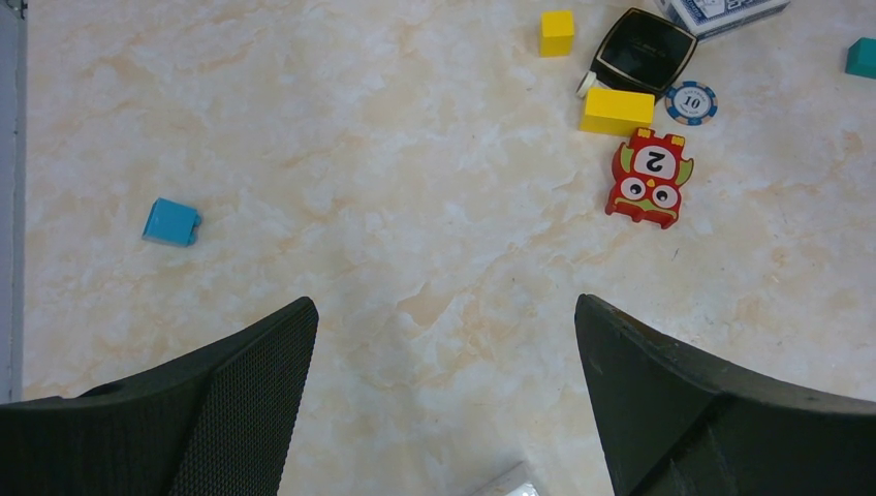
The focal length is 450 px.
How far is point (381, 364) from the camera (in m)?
0.328
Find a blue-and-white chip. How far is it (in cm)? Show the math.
Position in the image: (691, 101)
Opposite edges: (668, 114), (713, 92)
Size in the image = √((713 - 668)² + (114 - 92)²) = 50 px
Real size ≈ 4.2 cm
Distance = focal length × real size / size in the image = 450 × 4.2 / 50 = 37.8 cm
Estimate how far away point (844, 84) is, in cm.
35.3
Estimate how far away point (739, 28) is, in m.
0.374
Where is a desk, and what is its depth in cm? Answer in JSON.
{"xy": [413, 207], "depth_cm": 35.9}
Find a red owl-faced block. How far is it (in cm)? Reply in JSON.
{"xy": [650, 179], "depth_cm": 32.8}
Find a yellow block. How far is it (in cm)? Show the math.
Position in the image: (618, 110)
Opposite edges: (582, 108), (652, 117)
Size in the image = √((652 - 582)² + (117 - 108)²) = 71 px
Real size ≈ 5.2 cm
Distance = focal length × real size / size in the image = 450 × 5.2 / 71 = 33.0 cm
